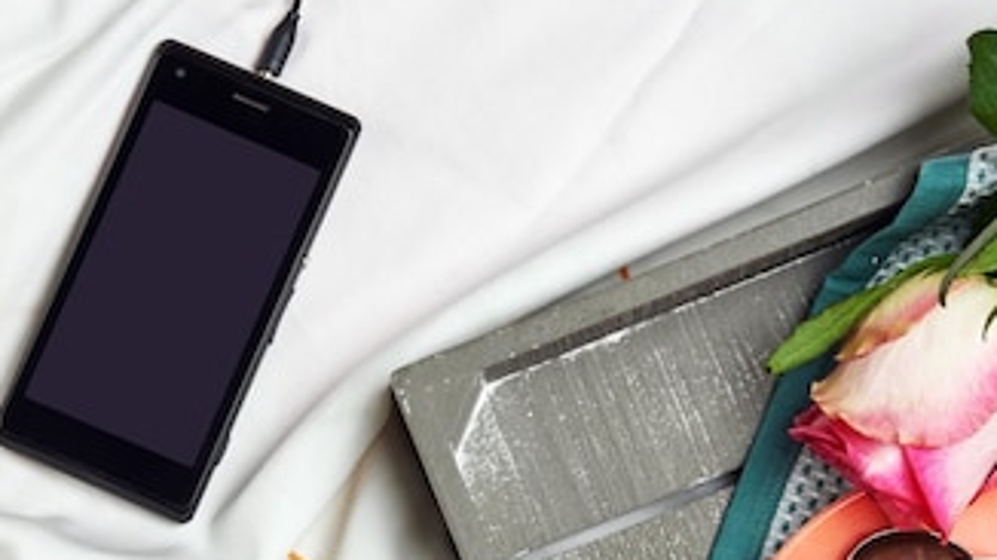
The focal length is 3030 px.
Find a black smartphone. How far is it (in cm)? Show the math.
Location: (178, 280)
Endpoints: (93, 481), (264, 78)
Size in the image = √((264 − 93)² + (481 − 78)²) = 438 px
True size ≈ 13.4 cm
Depth = focal length × true size / size in the image = 3030 × 13.4 / 438 = 92.7 cm
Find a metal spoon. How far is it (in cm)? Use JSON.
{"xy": [931, 549], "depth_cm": 83.3}
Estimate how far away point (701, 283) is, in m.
0.850
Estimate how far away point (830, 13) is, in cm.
92.0
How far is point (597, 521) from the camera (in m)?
0.869
